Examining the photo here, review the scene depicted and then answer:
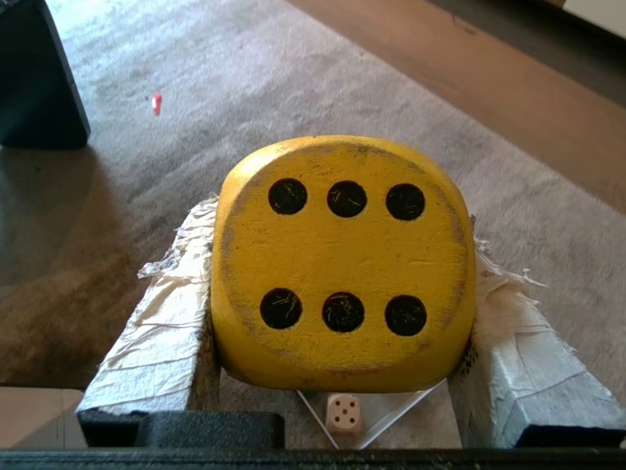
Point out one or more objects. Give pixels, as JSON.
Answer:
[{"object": "yellow die", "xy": [339, 260]}]

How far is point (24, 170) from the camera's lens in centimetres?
87.5

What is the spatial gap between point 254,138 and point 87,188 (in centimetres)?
37.6

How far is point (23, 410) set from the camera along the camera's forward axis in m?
0.41

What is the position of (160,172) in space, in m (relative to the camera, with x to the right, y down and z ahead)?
(-0.332, -0.134, 0.888)

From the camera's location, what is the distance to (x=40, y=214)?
0.82 meters

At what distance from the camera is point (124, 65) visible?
1.06 m

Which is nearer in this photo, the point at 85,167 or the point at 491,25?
the point at 85,167

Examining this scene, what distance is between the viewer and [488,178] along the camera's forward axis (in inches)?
36.38

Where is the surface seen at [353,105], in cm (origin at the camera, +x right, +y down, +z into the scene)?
(9.4, -31.3, 102.1)

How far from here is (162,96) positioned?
1.01 m

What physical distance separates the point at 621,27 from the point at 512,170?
0.46 m

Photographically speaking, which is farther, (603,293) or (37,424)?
(603,293)

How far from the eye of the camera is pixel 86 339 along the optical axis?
0.70 metres

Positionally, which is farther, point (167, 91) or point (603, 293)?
point (167, 91)

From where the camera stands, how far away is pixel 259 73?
106.5 centimetres

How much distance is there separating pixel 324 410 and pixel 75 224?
0.60 metres

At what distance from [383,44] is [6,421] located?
1.15m
